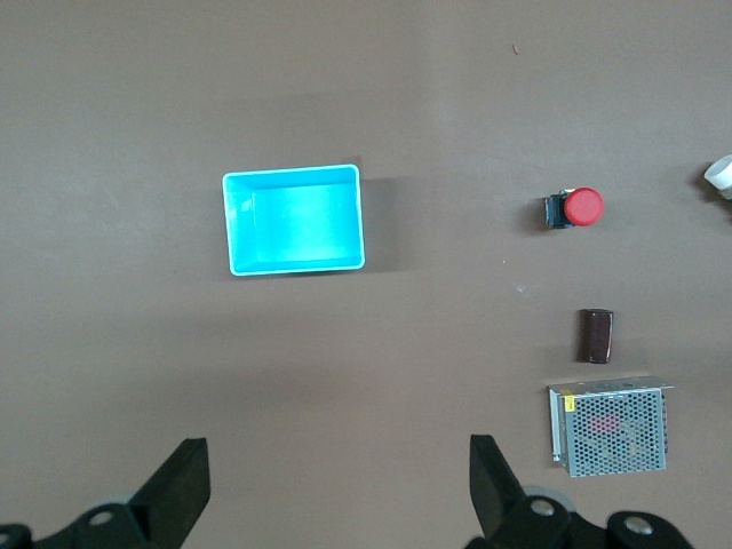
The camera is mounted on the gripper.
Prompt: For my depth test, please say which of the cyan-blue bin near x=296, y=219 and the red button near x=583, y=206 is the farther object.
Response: cyan-blue bin

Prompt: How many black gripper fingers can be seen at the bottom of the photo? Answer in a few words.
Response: Two gripper fingers.

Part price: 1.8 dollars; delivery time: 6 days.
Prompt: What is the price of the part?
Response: The part costs 1.8 dollars.

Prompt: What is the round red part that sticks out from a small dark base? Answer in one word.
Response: Button

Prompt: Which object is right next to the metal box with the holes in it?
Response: The dark, shiny cylinder is next to the metal box with the holes.

